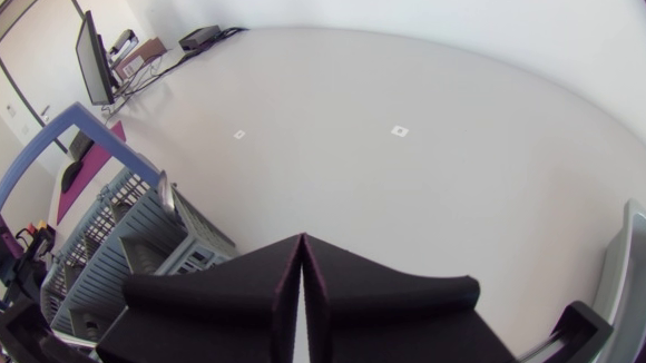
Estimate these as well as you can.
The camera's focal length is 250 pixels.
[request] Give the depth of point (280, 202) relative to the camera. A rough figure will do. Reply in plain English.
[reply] The estimated depth of point (280, 202) from the camera is 11 in.
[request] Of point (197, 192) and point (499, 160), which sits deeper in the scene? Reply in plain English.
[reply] Between point (197, 192) and point (499, 160), the greater distance from the camera belongs to point (197, 192).
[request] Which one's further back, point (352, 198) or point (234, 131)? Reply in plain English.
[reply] From the camera's viewpoint, the farther of point (352, 198) and point (234, 131) is point (234, 131).
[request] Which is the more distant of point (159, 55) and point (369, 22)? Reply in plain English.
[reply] Between point (159, 55) and point (369, 22), the more distant from the lens is point (159, 55).
